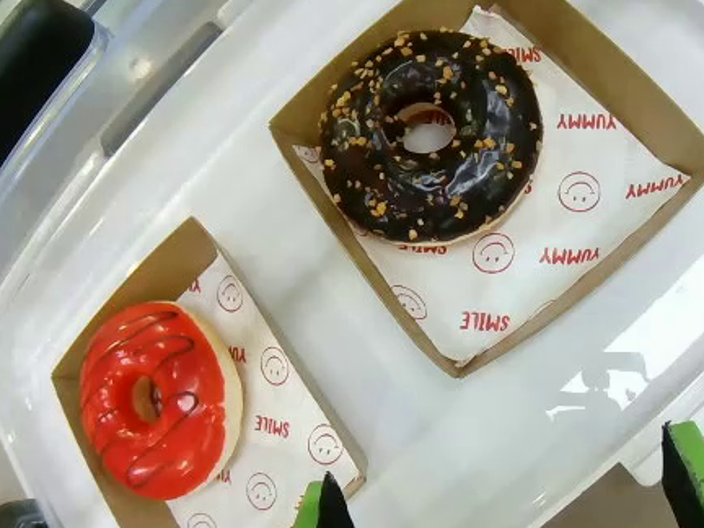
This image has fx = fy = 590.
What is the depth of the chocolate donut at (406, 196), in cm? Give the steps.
Physical size ≈ 8.7 cm
Edges: (322, 143), (542, 129)
Apparent size = sqrt((542 - 322)^2 + (143 - 129)^2) = 220 px
Distance from the camera = focal length * physical size / apparent size = 590 * 8.7 / 220 = 23.3 cm
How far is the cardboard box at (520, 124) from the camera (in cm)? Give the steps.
Physical size ≈ 13.7 cm
Edges: (358, 265), (613, 44)
Apparent size = sqrt((613 - 358)^2 + (265 - 44)^2) = 337 px
Distance from the camera = focal length * physical size / apparent size = 590 * 13.7 / 337 = 24.0 cm
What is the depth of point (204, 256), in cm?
26.2
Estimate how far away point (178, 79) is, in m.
0.29
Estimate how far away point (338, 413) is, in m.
0.25
